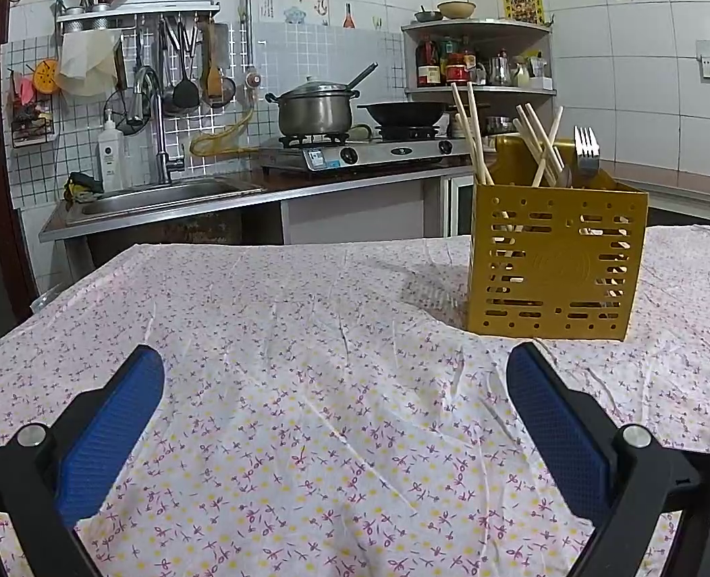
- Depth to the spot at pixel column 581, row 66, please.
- 1544 millimeters.
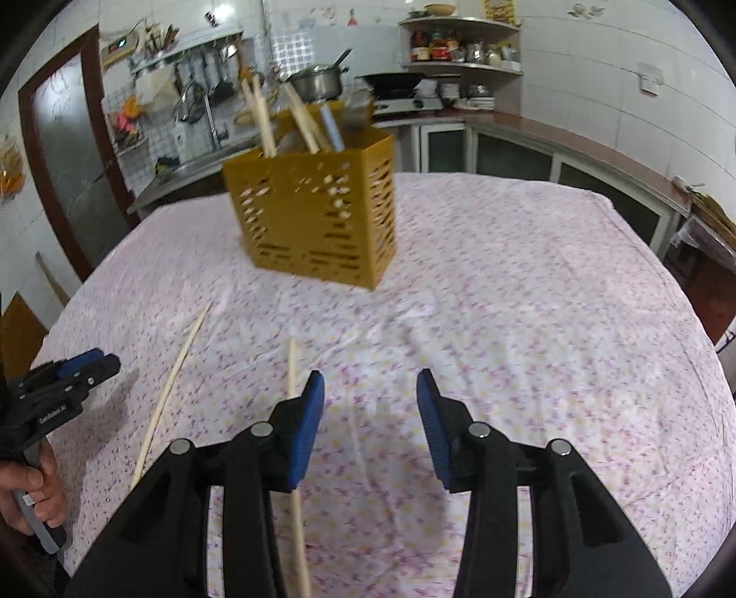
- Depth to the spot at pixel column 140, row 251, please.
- 391 millimeters.
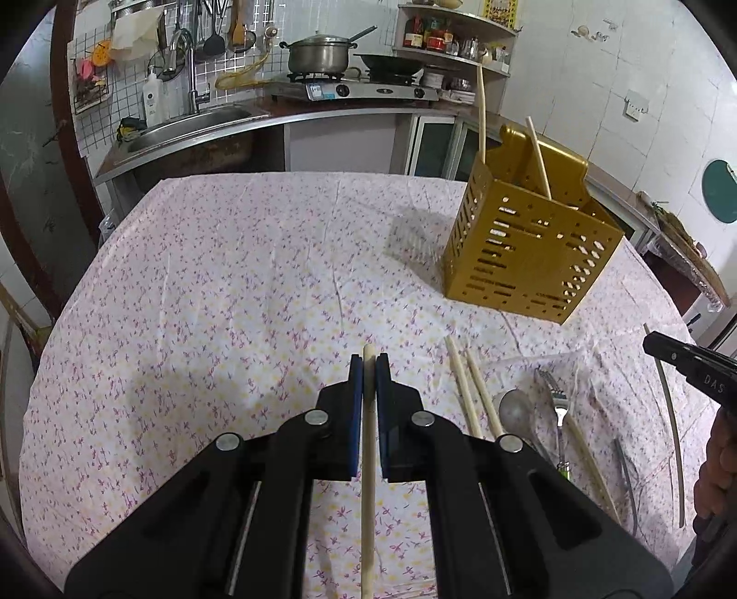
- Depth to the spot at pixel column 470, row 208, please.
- 239 millimeters.
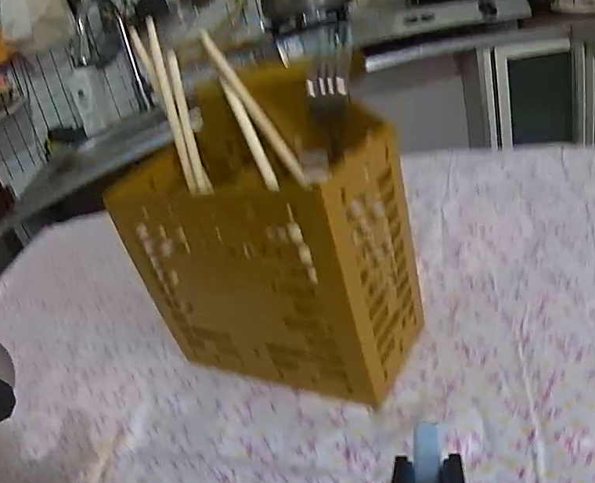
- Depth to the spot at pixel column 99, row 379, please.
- 341 millimeters.
